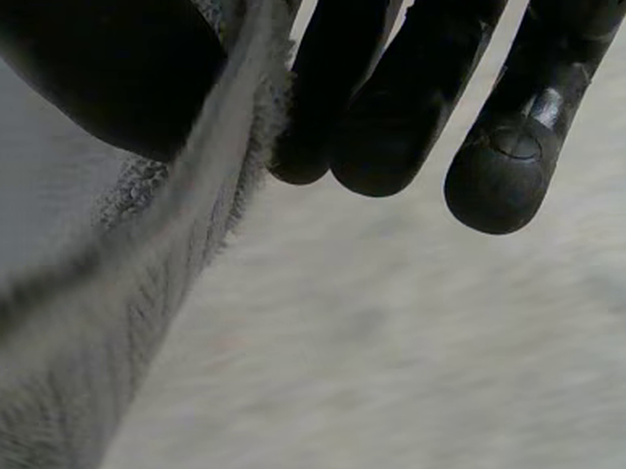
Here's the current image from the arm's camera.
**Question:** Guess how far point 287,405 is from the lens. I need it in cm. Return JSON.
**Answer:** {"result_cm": 51.3}

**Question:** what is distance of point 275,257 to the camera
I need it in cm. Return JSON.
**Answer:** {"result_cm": 54.7}

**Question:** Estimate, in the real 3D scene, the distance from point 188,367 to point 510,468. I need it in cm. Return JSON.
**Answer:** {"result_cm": 26.5}

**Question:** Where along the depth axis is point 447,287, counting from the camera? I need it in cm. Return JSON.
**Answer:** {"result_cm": 52.1}

